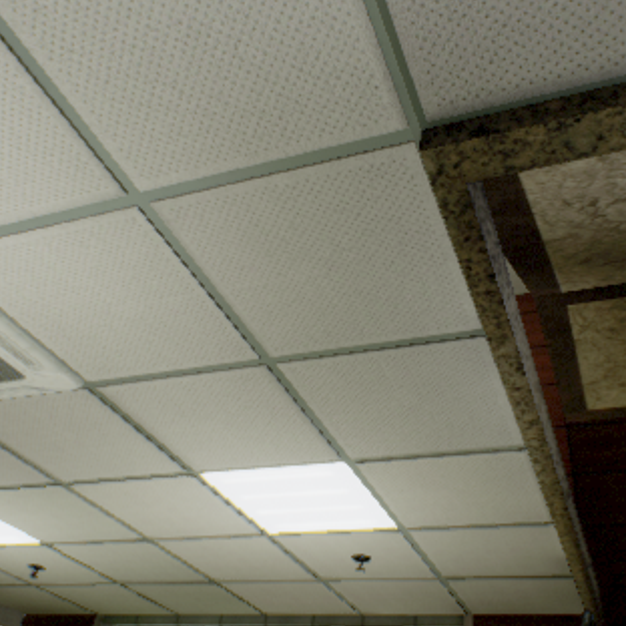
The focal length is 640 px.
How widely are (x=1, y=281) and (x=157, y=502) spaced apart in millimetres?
2240

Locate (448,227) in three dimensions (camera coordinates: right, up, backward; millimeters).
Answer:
(437, 274, -1999)

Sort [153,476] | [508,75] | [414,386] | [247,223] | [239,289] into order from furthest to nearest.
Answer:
[153,476] → [414,386] → [239,289] → [247,223] → [508,75]

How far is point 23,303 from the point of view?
2840mm

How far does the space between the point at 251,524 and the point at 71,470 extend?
1.24 meters

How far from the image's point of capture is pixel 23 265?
263 cm

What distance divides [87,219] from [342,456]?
194 cm

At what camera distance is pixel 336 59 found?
1.69 meters

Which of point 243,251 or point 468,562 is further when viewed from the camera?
point 468,562

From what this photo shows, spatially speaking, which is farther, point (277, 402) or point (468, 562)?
point (468, 562)

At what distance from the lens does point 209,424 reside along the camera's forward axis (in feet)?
11.4

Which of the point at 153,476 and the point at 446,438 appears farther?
the point at 153,476

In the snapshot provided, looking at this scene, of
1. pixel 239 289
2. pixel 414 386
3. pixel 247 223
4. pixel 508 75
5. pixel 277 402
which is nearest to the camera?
pixel 508 75

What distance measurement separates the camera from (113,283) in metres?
2.64

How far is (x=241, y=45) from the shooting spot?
5.61ft

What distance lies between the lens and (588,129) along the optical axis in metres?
1.64

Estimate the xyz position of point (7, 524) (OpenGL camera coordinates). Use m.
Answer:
(-2.30, -1.59, -5.25)

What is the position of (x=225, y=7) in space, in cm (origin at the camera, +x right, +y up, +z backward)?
(-22, 79, -163)

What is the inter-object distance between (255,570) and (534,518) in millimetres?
2492

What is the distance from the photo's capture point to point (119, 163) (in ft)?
6.95

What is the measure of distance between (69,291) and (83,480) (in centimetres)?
207

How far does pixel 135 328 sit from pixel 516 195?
1696mm

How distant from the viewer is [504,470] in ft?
11.3
